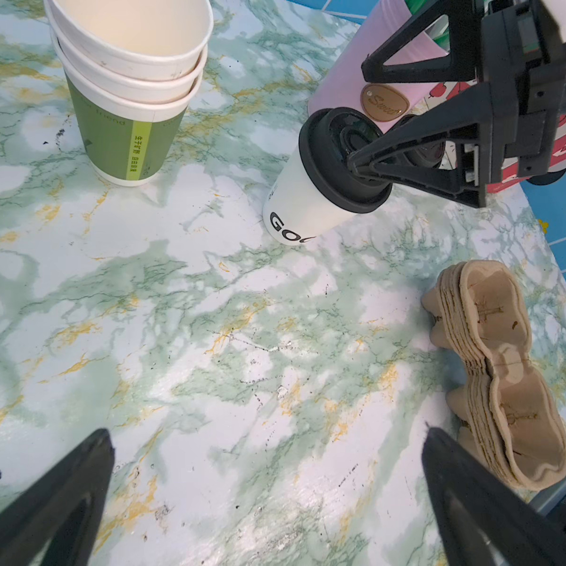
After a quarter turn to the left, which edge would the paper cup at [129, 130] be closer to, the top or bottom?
bottom

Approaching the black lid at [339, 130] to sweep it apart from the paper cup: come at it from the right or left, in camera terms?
left

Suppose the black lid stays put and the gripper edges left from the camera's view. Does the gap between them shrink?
no

